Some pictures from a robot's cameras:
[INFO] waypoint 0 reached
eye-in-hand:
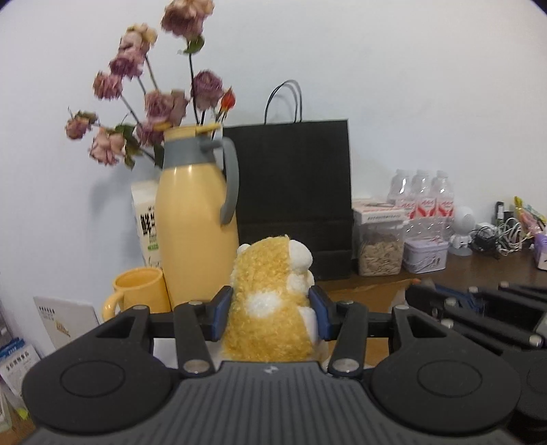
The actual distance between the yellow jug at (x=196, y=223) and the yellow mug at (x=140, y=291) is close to 14.7 cm.
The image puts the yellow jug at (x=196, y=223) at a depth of 36.1 cm.
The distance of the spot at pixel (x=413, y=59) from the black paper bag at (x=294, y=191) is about 51.7 cm.
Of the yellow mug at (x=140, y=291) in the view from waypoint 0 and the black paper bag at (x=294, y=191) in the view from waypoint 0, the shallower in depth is the yellow mug.
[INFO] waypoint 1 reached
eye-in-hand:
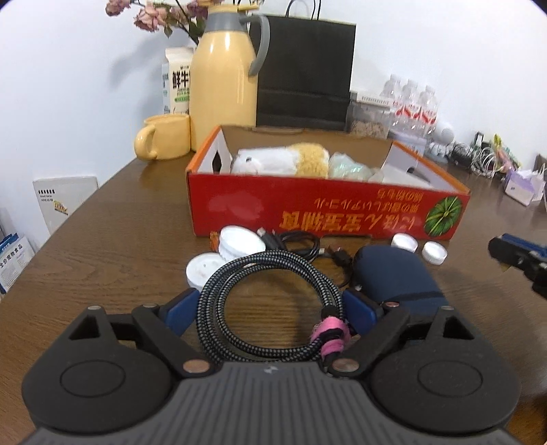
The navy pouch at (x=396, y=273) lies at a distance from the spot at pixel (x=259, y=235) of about 12.5 cm.
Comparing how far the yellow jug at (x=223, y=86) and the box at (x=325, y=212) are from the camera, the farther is the yellow jug.
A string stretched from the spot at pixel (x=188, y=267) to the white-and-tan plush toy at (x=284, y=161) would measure 16.1 cm.
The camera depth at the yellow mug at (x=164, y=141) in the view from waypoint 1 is 43.3 cm.
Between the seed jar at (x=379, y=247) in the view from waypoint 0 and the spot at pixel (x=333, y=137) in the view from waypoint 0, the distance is 23.8 cm.
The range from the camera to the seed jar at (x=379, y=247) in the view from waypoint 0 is 49.2 cm.
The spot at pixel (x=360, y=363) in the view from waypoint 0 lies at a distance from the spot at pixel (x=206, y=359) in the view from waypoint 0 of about 4.2 cm.
